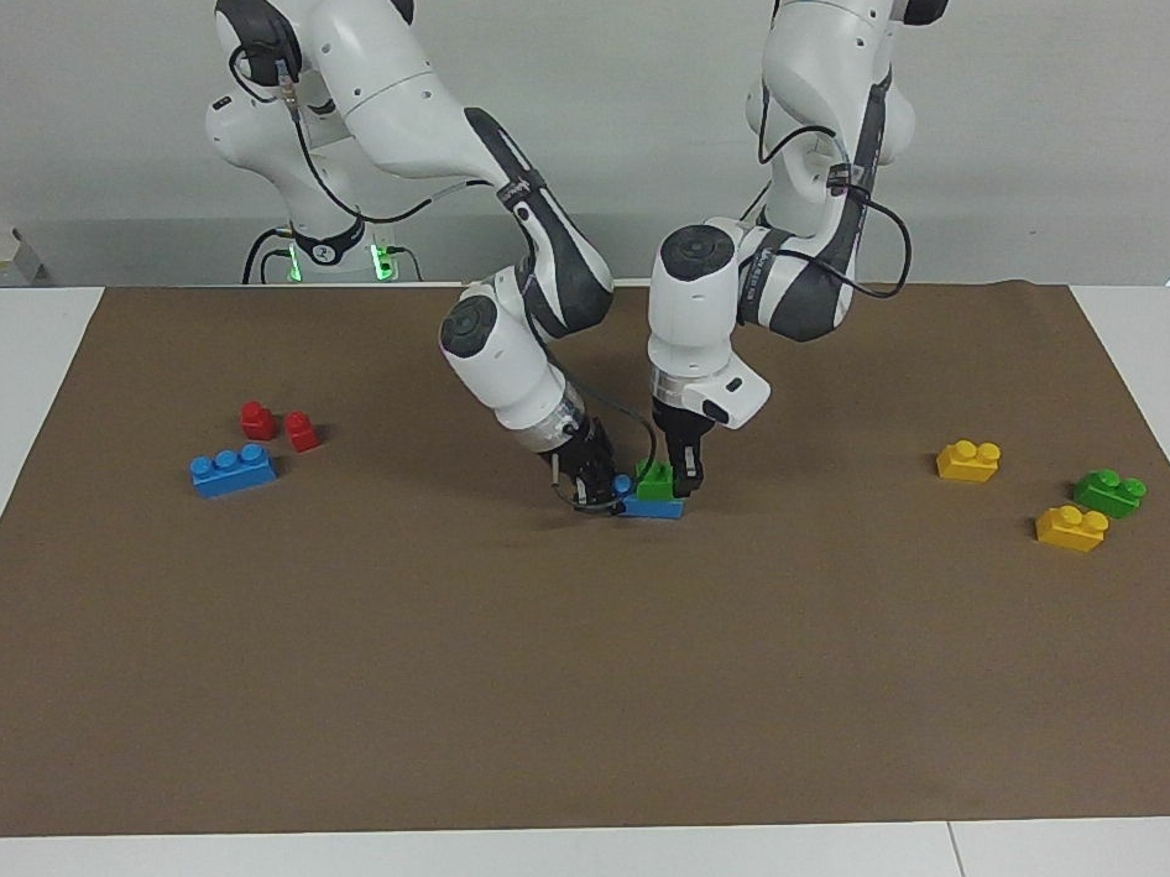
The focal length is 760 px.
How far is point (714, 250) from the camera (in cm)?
70.1
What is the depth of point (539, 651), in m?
0.89
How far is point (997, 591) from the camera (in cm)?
94.3
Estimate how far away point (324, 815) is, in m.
0.78
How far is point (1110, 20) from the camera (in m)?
1.56
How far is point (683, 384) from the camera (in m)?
0.78
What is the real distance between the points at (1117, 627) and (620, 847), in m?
0.66
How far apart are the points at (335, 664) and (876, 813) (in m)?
0.61
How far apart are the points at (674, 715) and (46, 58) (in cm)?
173.3
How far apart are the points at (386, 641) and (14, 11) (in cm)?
146.7
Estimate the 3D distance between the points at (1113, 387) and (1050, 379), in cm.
9.1
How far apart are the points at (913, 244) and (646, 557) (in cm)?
153.6
